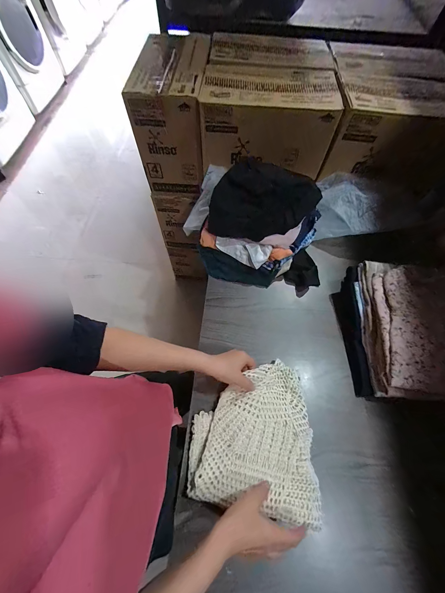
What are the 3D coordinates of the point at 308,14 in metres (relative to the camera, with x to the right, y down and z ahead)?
(0.337, -1.110, 0.933)

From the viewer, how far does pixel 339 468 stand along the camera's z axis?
20.31 inches

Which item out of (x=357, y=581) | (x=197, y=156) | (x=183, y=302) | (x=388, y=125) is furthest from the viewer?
(x=183, y=302)

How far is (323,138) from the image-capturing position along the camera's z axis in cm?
70.2

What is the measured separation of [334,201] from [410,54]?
24.36 inches

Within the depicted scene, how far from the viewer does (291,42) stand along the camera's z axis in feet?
2.710

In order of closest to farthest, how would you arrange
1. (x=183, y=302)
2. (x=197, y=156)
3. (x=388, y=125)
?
(x=388, y=125) → (x=197, y=156) → (x=183, y=302)

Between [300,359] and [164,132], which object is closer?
[300,359]

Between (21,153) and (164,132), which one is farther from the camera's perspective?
(21,153)

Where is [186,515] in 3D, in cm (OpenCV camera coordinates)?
(-7.2, 43.7, 47.2)

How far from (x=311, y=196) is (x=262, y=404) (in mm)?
567

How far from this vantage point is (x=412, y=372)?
51.6 centimetres

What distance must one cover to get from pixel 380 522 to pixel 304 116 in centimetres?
96.9

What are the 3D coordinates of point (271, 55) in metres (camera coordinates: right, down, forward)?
(0.170, -0.839, 0.825)

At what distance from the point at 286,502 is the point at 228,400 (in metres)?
0.210

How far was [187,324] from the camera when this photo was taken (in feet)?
5.926

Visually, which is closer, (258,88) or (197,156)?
(258,88)

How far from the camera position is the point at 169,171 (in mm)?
876

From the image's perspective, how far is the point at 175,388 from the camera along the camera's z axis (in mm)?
715

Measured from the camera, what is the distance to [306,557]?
44.9 cm

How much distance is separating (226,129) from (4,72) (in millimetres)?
2320

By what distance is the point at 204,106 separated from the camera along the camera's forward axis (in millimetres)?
657

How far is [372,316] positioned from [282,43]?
967 mm
